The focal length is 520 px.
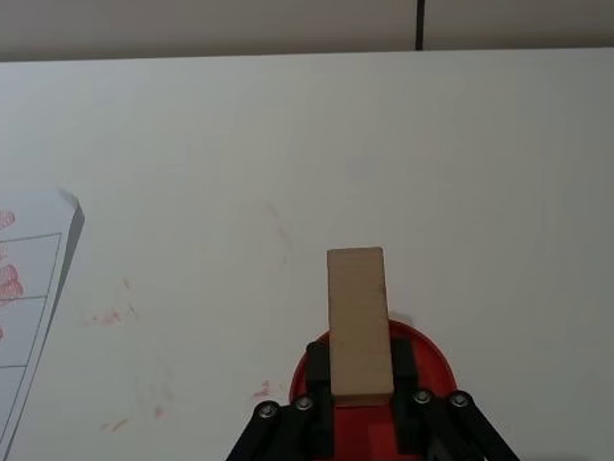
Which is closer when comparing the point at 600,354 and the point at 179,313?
the point at 600,354

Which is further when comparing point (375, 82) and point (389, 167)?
point (375, 82)

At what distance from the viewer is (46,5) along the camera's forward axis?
33.3cm

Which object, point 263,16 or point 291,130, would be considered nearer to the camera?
point 291,130

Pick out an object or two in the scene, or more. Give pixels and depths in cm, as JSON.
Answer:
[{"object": "stamp", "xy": [359, 321], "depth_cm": 16.3}]

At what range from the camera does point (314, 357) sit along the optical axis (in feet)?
0.541

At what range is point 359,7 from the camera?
296mm

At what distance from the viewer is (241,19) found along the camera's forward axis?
317 mm

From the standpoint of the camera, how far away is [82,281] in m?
0.261

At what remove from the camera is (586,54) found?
0.284 m

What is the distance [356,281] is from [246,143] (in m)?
0.148

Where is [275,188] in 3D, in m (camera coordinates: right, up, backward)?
(-0.016, 0.022, -0.273)

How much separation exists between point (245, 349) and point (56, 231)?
12.5cm

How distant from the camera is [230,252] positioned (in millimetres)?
257

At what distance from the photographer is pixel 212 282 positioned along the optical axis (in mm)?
251

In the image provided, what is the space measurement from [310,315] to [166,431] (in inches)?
2.95

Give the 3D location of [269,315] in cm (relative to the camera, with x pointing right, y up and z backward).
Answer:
(-1.7, -3.8, -23.7)

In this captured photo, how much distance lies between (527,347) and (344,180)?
119mm
